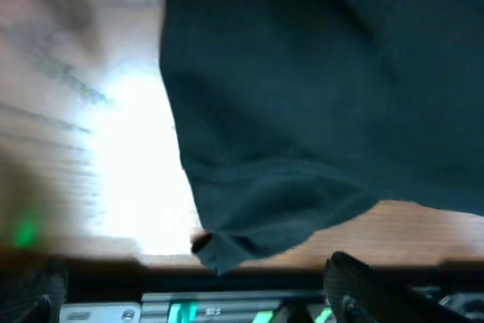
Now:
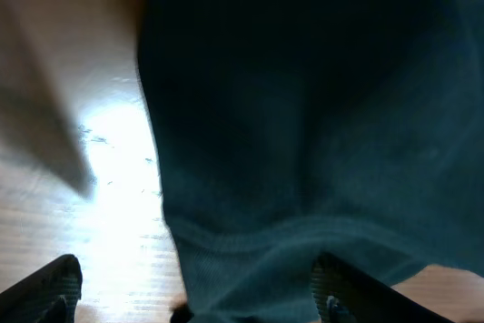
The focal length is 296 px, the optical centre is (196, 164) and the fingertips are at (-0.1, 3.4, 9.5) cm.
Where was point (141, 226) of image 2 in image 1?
[171, 177]
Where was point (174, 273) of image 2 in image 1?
[193, 212]
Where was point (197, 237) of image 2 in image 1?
[203, 172]
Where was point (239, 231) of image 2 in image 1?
[227, 165]
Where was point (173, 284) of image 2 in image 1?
[192, 221]
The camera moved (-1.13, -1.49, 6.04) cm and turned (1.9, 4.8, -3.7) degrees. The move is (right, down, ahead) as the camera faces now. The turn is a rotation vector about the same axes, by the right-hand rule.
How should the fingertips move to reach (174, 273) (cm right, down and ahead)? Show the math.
Match in image 1: (193, 212)
Lens distortion: small
Without the rotation = (193, 212) rotated by (-1.9, -4.8, 3.7) degrees = (165, 221)
Parallax in y = 221 - 273 = -52 px
Pixels from centre = 221 - 164 = 57 px
Depth = (focal length * move down - pixels from centre * move ahead) / parallax = (296 * (-1.49) - 57 * 6.04) / (-52) = (-441.04 - 344.28) / (-52) = -785.32 / (-52) = 15.1 cm
Right of the camera = (x - centre x) * depth / focal length = (174 - 196) * 15.1 / 296 = -1.1 cm
Down from the camera = (y - centre y) * depth / focal length = (273 - 164) * 15.1 / 296 = 5.6 cm
Offset = (right, down, depth) - fingertips = (-1.1, 5.6, 15.1) - (-0.1, 3.4, 9.5) = (-1.0, 2.2, 5.6) cm
Would the fingertips close on that exact spot? no
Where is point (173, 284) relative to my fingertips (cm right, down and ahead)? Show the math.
Match in image 1: (192, 221)
Lens distortion: small
Without the rotation = (192, 221) rotated by (-1.9, -4.8, 3.7) degrees = (163, 230)
Parallax in y = 230 - 284 = -54 px
Pixels from centre = 230 - 164 = 66 px
Depth = (focal length * move down - pixels from centre * move ahead) / parallax = (296 * (-1.49) - 66 * 6.04) / (-54) = (-441.04 - 398.64) / (-54) = -839.68 / (-54) = 15.5 cm
Right of the camera = (x - centre x) * depth / focal length = (173 - 196) * 15.5 / 296 = -1.2 cm
Down from the camera = (y - centre y) * depth / focal length = (284 - 164) * 15.5 / 296 = 6.3 cm
Offset = (right, down, depth) - fingertips = (-1.2, 6.3, 15.5) - (-0.1, 3.4, 9.5) = (-1.1, 2.9, 6.0) cm
Would the fingertips close on that exact spot? no
